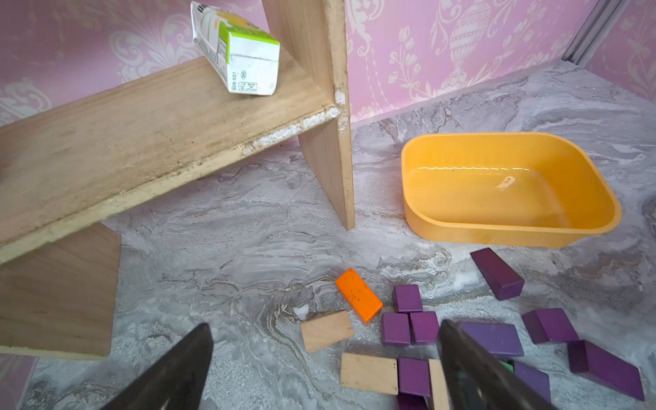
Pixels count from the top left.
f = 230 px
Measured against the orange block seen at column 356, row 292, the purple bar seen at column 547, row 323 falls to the right in the image.
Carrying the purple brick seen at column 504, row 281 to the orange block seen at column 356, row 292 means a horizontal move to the left in the frame.
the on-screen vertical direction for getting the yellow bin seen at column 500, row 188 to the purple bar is down
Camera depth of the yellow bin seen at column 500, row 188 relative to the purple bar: farther.
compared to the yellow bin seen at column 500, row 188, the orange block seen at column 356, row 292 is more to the left in this shot.
